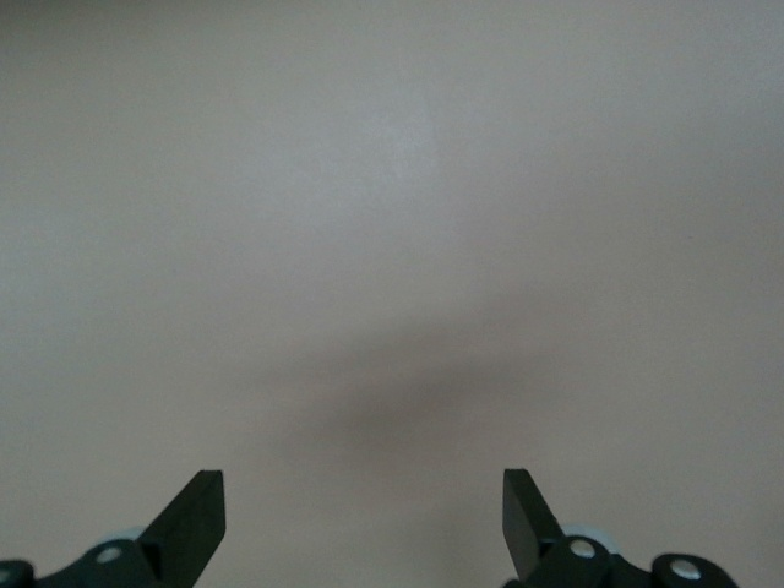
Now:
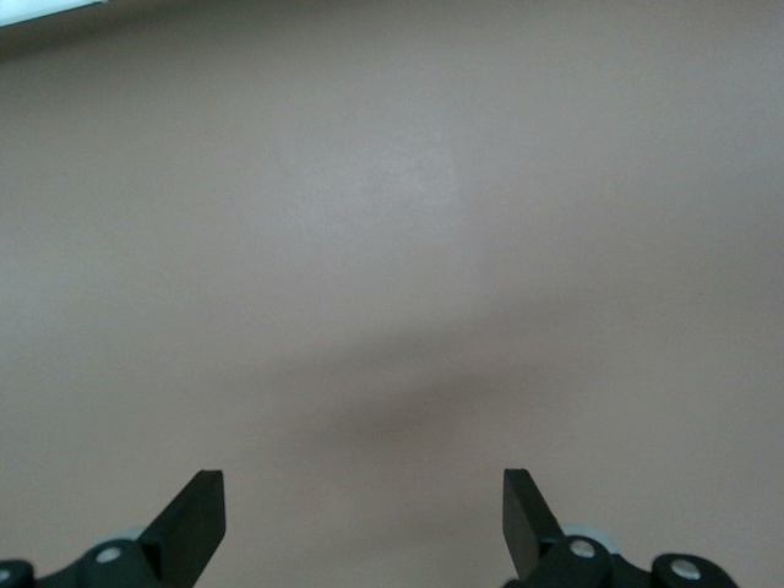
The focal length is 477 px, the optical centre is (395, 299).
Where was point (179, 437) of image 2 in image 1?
[144, 401]
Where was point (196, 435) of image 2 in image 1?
[162, 398]
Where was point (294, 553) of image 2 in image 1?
[270, 518]
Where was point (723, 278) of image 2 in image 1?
[713, 220]
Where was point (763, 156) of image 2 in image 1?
[756, 86]
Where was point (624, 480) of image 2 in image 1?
[610, 435]
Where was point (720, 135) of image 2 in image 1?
[710, 64]
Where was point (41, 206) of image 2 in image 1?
out of view
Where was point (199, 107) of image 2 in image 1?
[148, 43]
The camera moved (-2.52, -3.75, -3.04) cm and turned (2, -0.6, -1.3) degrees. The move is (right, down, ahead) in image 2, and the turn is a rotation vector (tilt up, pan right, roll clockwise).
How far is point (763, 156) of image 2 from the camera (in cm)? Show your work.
Match in image 1: (756, 86)
Lens distortion: small
With the camera's turn undone = (756, 86) rotated by (-2, 0.6, 1.3) degrees = (763, 112)
Disparity in y = 112 - 156 = -44 px
Pixels from centre = 112 - 299 = -187 px
Depth = (focal length * move down - pixels from centre * move ahead) / disparity = (477 * (-3.75) - (-187) * (-3.04)) / (-44) = (-1788.75 - 568.48) / (-44) = -2357.23 / (-44) = 53.6 cm
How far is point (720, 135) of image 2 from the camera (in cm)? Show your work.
Match in image 1: (710, 64)
Lens distortion: small
With the camera's turn undone = (710, 64) rotated by (-2, 0.6, 1.3) degrees = (717, 90)
Disparity in y = 90 - 135 = -45 px
Pixels from centre = 90 - 299 = -209 px
Depth = (focal length * move down - pixels from centre * move ahead) / disparity = (477 * (-3.75) - (-209) * (-3.04)) / (-45) = (-1788.75 - 635.36) / (-45) = -2424.11 / (-45) = 53.9 cm
